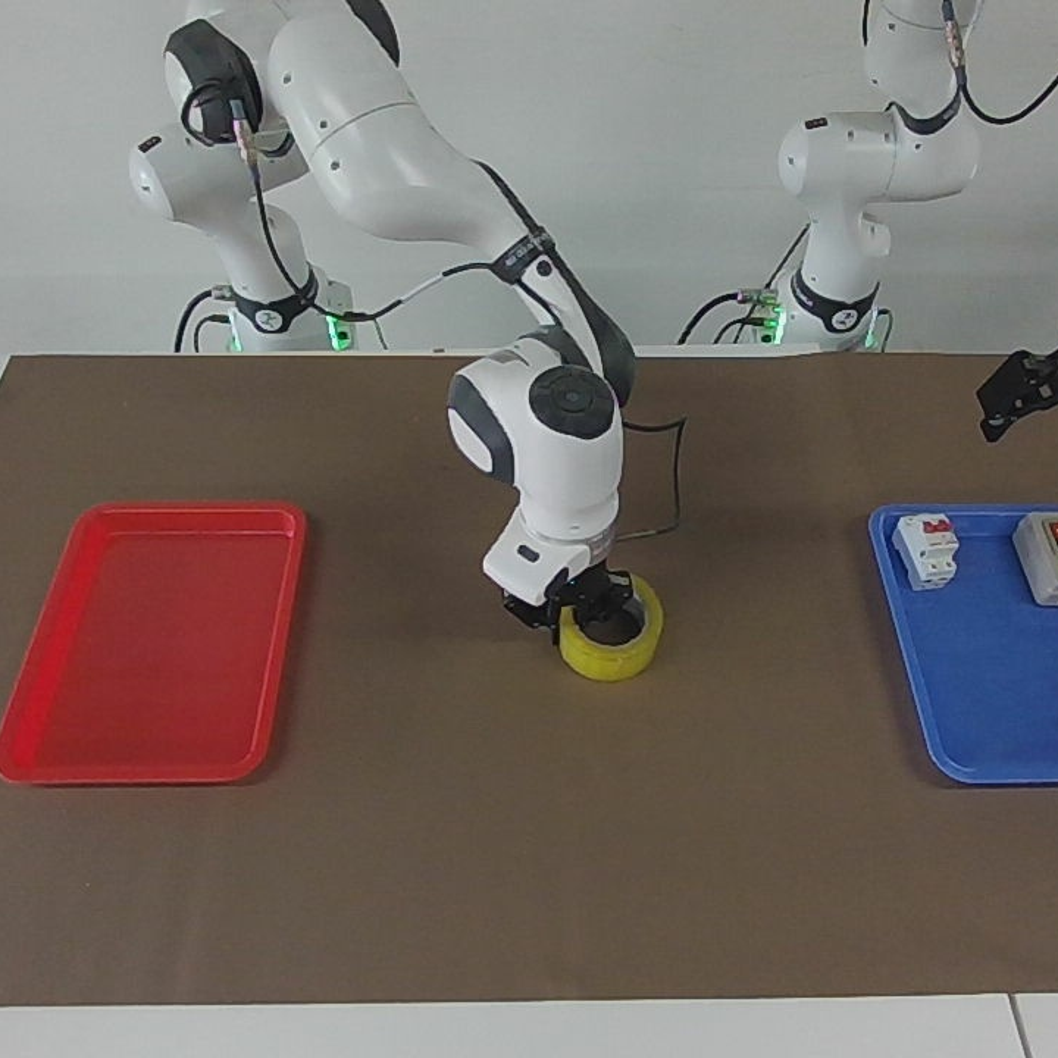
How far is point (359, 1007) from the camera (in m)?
0.777
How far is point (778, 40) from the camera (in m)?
1.529
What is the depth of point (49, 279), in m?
1.855
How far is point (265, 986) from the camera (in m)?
0.784
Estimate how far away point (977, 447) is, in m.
1.161
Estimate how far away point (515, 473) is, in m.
0.767
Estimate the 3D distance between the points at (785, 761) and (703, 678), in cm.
11.9
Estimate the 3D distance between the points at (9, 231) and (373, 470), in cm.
117.7
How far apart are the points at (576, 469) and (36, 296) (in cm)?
168.4
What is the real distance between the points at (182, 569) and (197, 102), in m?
0.496
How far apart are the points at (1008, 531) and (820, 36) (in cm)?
95.7
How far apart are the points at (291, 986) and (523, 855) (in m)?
0.229
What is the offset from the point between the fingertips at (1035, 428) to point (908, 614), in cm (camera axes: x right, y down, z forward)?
-3.5, 18.2, 19.6
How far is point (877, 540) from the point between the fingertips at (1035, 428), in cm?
27.7
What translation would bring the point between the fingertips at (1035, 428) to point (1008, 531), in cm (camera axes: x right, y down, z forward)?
11.3, 9.1, 27.4
